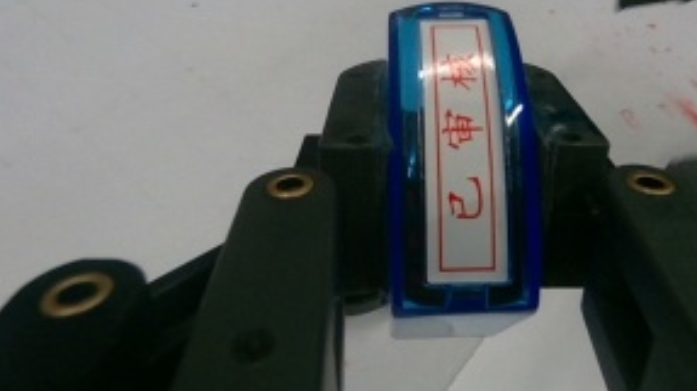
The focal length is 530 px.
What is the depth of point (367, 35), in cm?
31.3
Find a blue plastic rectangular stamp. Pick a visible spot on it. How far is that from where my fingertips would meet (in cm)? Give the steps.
Where the fingertips would meet: pixel (439, 118), depth ≈ 10.8 cm
Blue plastic rectangular stamp: pixel (462, 156), depth ≈ 8.9 cm
Forward = object depth − fingertip depth = 8.9 − 10.8 = -1.9 cm
Right of the fingertips ≈ 0.3 cm
Down from the fingertips ≈ 0.7 cm
Total distance = √(forward² + right² + down²) = √((-1.9)² + 0.3² + 0.7²) = 2.0 cm
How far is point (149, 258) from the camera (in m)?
0.205
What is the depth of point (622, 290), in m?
0.075
